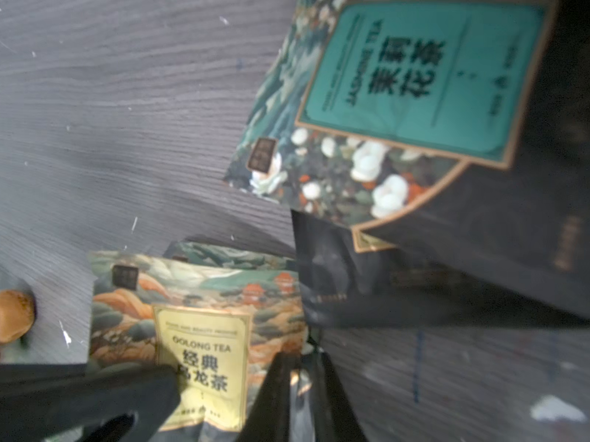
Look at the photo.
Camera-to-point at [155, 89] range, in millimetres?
120 millimetres

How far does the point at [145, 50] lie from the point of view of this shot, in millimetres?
121 millimetres

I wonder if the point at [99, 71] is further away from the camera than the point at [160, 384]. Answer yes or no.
Yes

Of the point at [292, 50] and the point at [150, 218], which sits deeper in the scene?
The point at [150, 218]

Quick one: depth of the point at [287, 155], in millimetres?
66 millimetres

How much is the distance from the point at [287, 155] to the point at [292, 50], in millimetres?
32 millimetres

